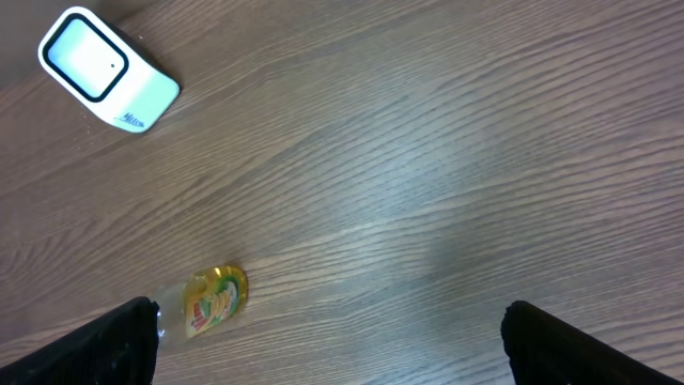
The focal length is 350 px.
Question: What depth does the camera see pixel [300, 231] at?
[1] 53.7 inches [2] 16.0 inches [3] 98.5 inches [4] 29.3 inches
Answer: [2]

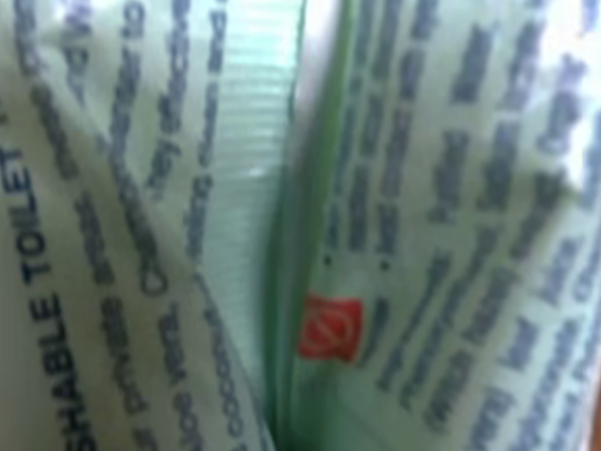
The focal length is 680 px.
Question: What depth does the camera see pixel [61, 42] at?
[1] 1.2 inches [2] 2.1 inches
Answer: [2]

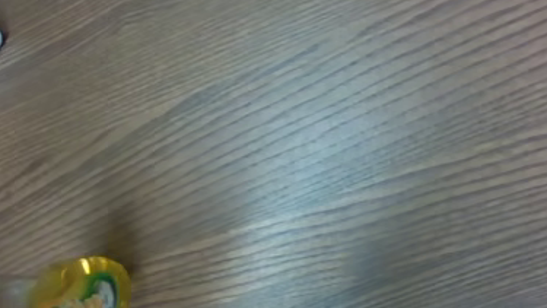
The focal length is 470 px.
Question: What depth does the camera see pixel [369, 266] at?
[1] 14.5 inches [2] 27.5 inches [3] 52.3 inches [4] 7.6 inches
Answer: [1]

